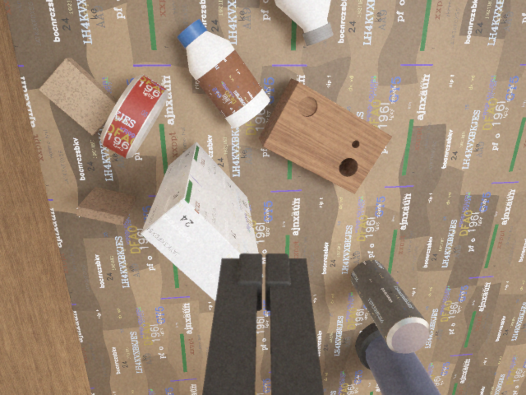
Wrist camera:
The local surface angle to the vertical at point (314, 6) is 59 degrees.
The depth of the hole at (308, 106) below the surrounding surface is 0.5 centimeters.
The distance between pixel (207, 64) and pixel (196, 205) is 16.1 centimeters.
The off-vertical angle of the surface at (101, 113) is 90 degrees.
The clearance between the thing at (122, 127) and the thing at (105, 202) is 6.2 centimeters.
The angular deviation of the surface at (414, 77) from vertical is 90 degrees.
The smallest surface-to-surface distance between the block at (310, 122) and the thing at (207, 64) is 1.5 centimeters.
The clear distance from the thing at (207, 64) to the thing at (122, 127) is 3.0 centimeters.
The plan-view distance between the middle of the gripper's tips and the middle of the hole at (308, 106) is 8.4 centimeters.
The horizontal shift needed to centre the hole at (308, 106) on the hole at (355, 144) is 7.2 centimeters.
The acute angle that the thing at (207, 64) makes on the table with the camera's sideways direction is 54 degrees.
